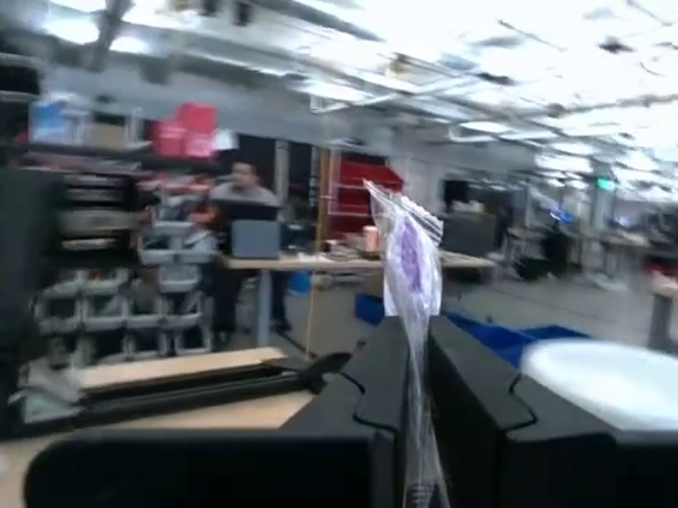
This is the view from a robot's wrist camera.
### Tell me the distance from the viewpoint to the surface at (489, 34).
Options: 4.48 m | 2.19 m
4.48 m

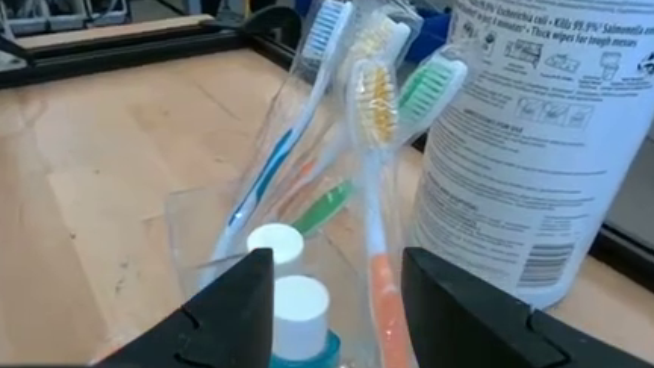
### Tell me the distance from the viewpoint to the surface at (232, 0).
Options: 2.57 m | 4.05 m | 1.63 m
2.57 m

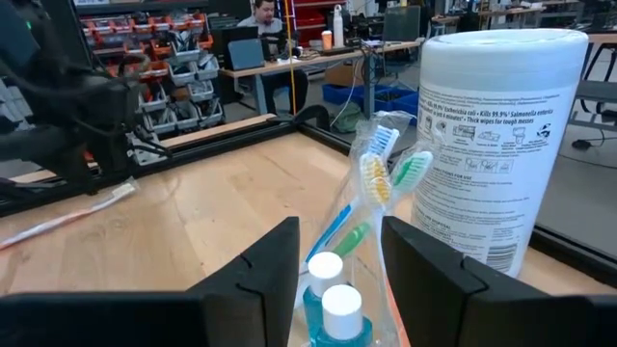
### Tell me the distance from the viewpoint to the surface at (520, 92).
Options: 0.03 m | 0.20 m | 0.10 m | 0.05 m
0.20 m

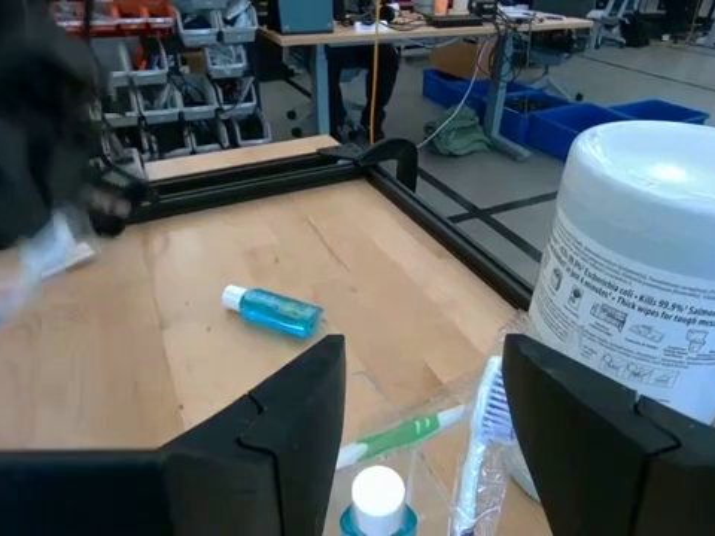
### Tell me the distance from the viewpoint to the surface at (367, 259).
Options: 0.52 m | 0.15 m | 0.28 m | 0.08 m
0.52 m

